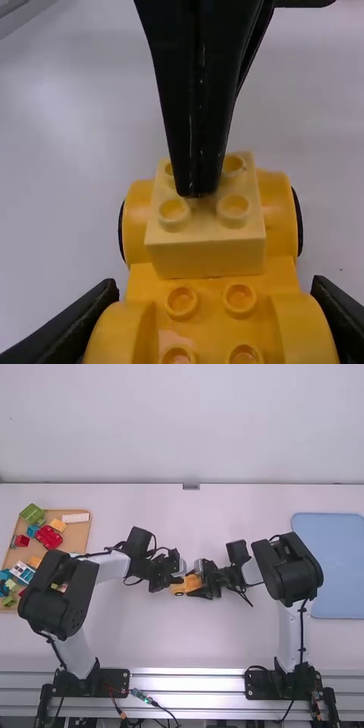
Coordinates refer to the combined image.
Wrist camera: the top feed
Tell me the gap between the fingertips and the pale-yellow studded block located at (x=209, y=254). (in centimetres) ~2 centimetres.
